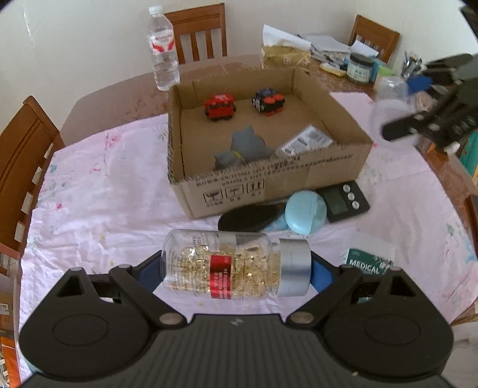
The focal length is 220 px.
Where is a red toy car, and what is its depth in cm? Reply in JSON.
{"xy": [221, 106], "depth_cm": 34.9}
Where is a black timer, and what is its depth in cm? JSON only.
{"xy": [346, 201], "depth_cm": 27.2}
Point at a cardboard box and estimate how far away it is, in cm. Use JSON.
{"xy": [205, 192], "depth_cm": 23.1}
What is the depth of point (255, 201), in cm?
27.0
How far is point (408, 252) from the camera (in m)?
0.23
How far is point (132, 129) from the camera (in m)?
0.38
